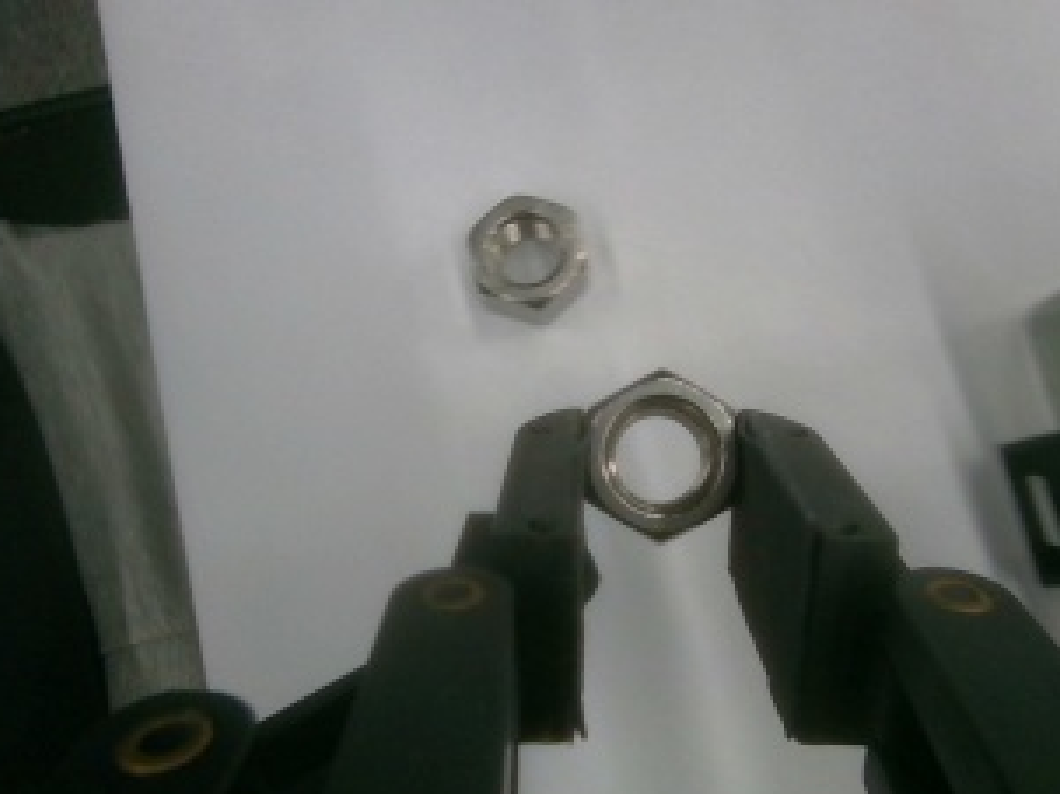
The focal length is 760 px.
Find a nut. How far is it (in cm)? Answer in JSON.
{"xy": [526, 246], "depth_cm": 15.3}
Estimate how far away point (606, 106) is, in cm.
15.8
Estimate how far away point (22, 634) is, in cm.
20.8
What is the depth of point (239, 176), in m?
0.16
